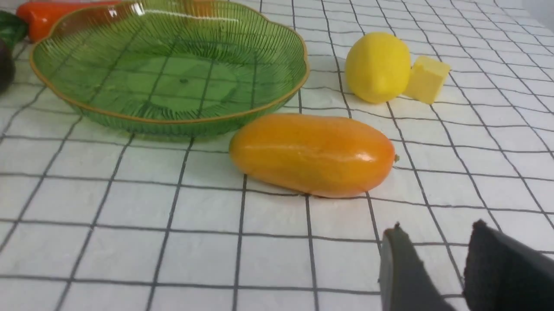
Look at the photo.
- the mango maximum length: 0.116 m
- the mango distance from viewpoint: 0.265 m
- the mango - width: 0.057 m
